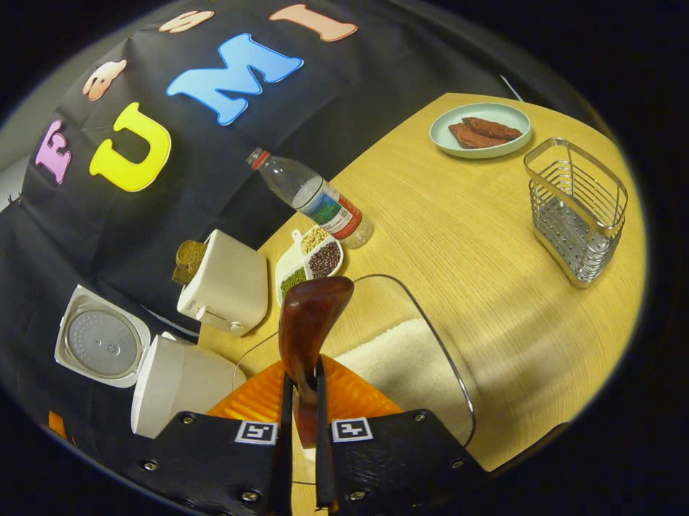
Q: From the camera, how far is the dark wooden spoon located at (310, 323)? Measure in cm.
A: About 9.2 centimetres.
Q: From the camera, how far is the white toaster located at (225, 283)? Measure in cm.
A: About 38.4 centimetres.
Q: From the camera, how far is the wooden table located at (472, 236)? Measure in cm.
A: About 26.0 centimetres.
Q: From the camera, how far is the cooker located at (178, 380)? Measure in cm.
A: About 21.4 centimetres.
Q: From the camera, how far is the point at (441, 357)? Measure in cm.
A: About 20.3 centimetres.
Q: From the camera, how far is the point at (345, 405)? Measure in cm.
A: About 8.5 centimetres.
